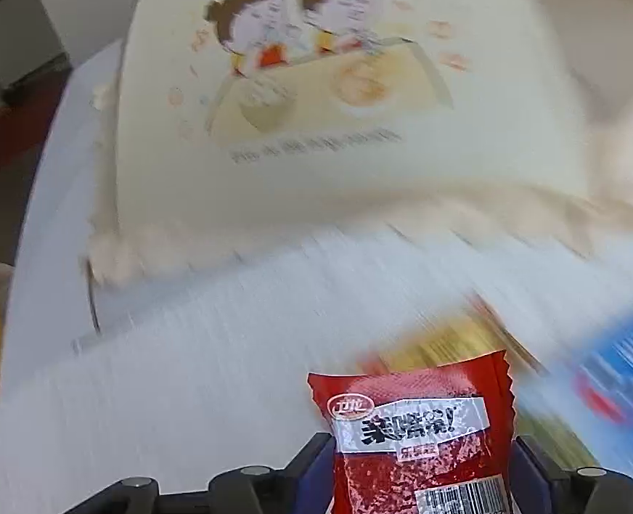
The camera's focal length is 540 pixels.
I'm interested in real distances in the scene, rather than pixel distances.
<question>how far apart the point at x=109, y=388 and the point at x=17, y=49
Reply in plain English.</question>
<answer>The Euclidean distance from the point at x=109, y=388 to the point at x=17, y=49 measures 3118 millimeters.</answer>
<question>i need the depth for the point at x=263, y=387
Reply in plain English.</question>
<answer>The depth of the point at x=263, y=387 is 285 millimeters.</answer>
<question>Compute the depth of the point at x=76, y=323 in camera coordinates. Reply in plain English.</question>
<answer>The z-distance from the camera to the point at x=76, y=323 is 374 millimeters.</answer>
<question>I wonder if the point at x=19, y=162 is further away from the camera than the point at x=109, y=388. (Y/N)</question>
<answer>Y</answer>
